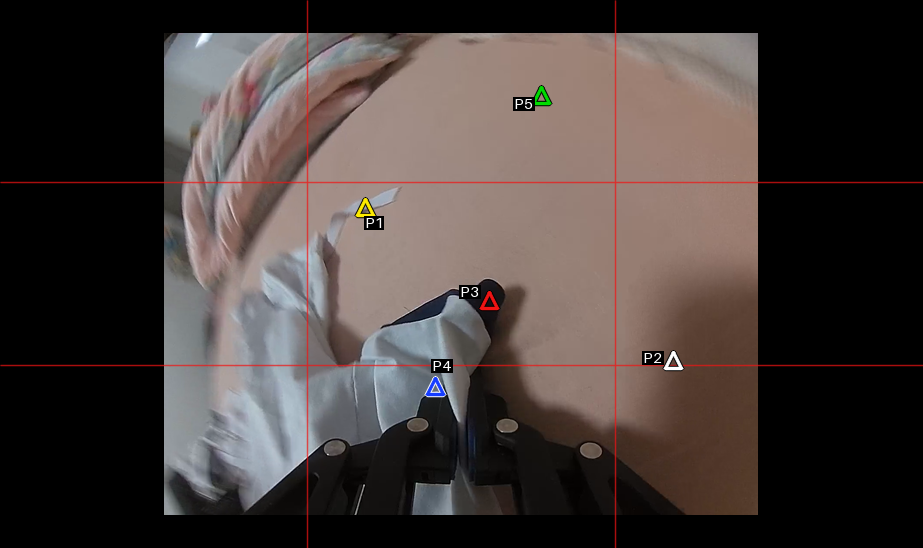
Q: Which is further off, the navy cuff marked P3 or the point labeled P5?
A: the point labeled P5
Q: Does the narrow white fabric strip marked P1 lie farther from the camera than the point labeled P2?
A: yes
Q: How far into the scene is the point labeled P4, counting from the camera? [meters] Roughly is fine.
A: 0.11 meters
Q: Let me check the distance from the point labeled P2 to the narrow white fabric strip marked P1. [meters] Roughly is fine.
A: 0.26 meters
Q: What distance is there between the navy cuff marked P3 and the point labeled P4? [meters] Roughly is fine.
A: 0.05 meters
